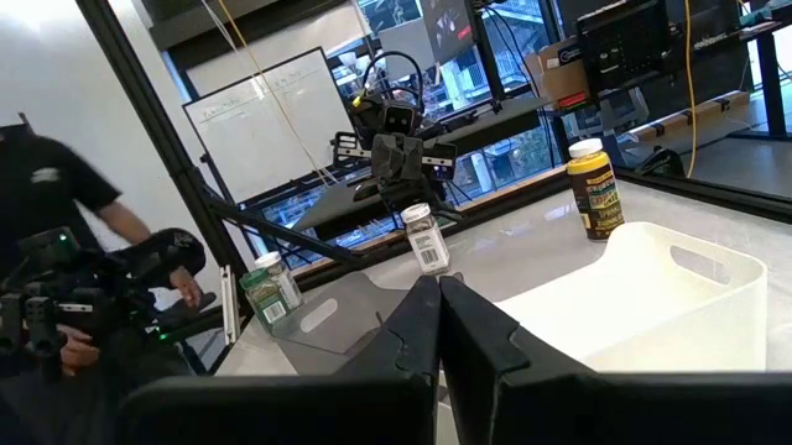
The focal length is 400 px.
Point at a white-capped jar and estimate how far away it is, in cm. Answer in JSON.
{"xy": [425, 235], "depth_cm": 60.8}
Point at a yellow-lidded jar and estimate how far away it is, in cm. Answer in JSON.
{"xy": [589, 171], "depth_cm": 49.6}
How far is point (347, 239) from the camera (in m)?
0.941
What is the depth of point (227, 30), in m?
3.076
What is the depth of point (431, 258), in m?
0.627
